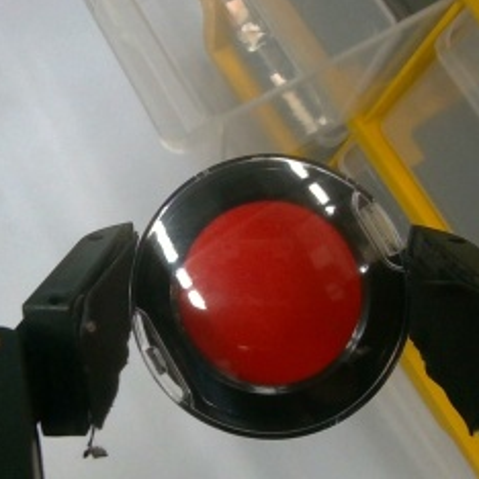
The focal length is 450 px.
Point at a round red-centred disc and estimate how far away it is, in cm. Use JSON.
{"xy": [269, 275], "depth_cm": 8.1}
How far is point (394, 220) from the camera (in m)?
0.221
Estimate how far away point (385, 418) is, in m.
0.296
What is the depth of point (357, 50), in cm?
13.3
